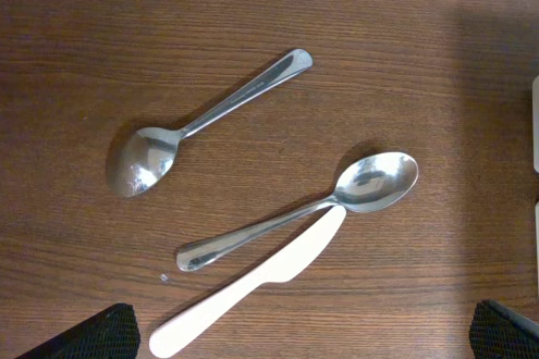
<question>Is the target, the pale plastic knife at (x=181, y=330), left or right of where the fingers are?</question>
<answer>Left.</answer>
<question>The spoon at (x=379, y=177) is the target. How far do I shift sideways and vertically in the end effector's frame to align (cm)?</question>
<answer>Right by 5.7cm / down by 3.7cm.</answer>
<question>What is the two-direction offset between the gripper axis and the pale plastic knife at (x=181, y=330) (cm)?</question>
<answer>Left by 9.4cm / down by 13.3cm.</answer>
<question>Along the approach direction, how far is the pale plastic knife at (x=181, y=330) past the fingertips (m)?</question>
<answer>About 0.121m.</answer>
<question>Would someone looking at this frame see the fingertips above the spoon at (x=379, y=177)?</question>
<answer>No.</answer>
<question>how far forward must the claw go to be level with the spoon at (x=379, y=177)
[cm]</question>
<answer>About 18.6cm.</answer>
